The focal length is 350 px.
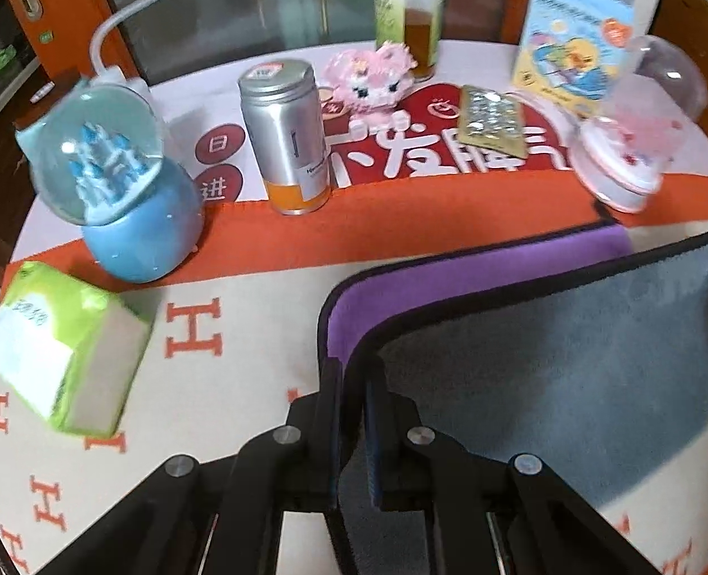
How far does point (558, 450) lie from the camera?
154 mm

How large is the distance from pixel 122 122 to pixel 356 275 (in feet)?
0.63

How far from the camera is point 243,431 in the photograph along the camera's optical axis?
197mm

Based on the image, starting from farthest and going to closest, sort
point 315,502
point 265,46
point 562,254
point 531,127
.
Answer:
1. point 265,46
2. point 531,127
3. point 562,254
4. point 315,502

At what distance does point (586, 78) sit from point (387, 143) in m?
0.28

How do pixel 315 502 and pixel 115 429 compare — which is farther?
pixel 115 429

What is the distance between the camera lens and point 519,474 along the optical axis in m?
0.06

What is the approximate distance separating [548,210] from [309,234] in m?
0.21

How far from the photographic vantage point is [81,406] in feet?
0.52

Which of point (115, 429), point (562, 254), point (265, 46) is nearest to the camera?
point (115, 429)

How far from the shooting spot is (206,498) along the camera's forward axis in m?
0.06

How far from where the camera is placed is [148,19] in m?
0.33

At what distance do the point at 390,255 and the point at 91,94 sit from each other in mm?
241

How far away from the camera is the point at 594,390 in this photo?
0.548ft

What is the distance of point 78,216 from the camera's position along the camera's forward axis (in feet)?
0.61

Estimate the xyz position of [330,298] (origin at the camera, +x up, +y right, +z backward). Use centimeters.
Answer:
(-0.7, -1.5, -22.6)

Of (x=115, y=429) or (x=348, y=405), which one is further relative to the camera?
(x=115, y=429)

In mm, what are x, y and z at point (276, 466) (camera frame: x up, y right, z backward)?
(-39, -17, -67)

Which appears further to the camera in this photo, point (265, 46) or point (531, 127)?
point (265, 46)

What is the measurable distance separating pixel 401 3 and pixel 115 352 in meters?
0.40

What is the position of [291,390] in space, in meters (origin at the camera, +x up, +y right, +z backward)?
(-0.065, -0.039, -0.209)

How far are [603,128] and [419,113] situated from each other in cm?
19.1

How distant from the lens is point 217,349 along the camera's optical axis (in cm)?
22.1
